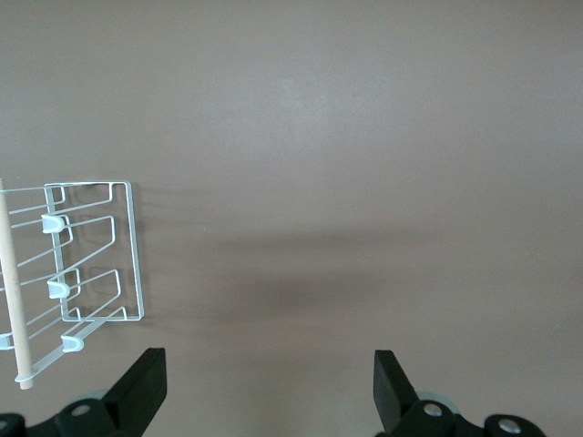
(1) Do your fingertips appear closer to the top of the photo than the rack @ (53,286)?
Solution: no
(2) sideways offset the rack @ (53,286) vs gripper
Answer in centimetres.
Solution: left 27.5 cm
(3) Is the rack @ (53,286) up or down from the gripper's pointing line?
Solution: down
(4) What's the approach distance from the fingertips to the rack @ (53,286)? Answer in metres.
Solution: roughly 0.246 m
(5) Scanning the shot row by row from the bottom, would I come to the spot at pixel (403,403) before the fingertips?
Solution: yes
